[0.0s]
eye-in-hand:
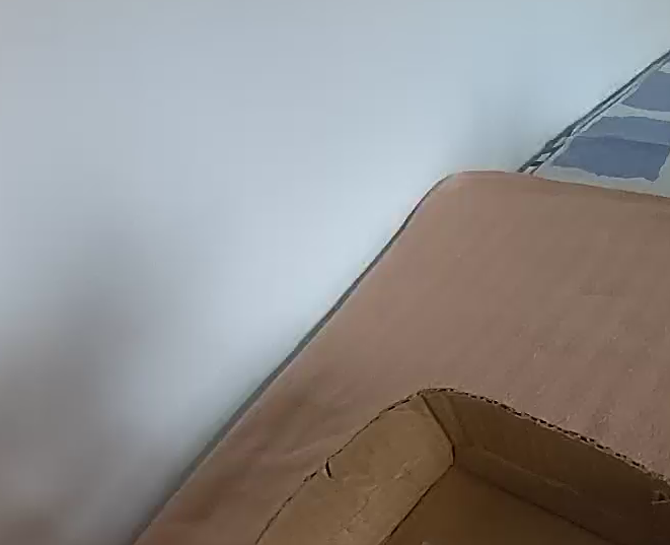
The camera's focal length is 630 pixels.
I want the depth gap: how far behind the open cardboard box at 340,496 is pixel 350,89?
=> About 19.8 centimeters.
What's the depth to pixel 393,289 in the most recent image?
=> About 47.1 centimeters.
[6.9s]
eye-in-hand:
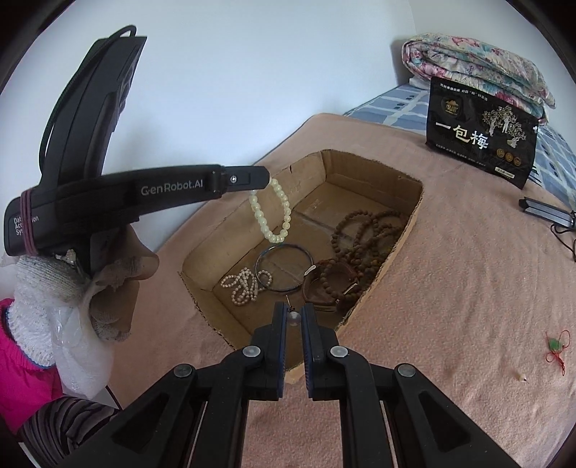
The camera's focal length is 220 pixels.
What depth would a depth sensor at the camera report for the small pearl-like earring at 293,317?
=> About 11.7 centimeters.
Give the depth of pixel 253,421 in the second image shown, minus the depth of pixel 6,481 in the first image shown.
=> -18.7 centimeters.
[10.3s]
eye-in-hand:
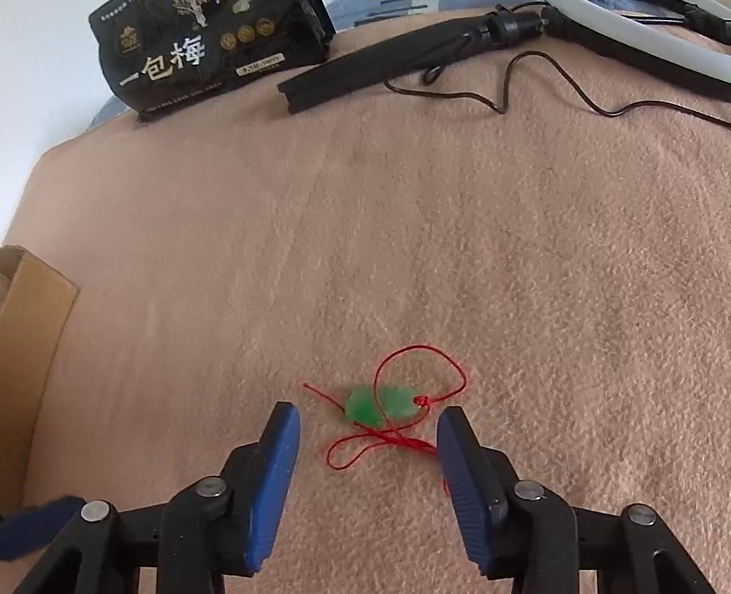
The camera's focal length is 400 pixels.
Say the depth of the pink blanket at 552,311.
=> About 15.4 centimeters.
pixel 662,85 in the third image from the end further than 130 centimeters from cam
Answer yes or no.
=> No.
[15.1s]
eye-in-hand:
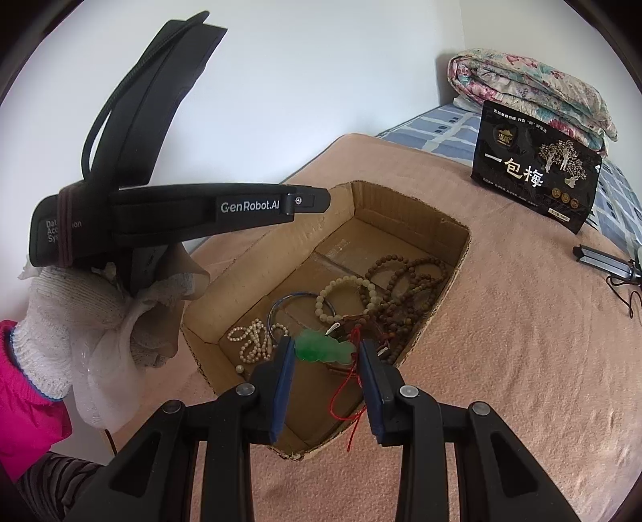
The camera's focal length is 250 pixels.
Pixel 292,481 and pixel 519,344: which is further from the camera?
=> Pixel 519,344.
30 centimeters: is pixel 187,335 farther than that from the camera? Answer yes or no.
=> No.
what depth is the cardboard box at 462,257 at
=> About 19.2 centimeters.
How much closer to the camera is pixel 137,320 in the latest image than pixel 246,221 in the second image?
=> 17.9 centimeters.
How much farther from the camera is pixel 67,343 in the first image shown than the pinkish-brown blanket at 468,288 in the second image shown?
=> 19.1 centimeters.
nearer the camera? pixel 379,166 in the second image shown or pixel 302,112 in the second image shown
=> Pixel 379,166 in the second image shown.
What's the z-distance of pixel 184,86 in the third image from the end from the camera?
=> About 27.4 centimeters.
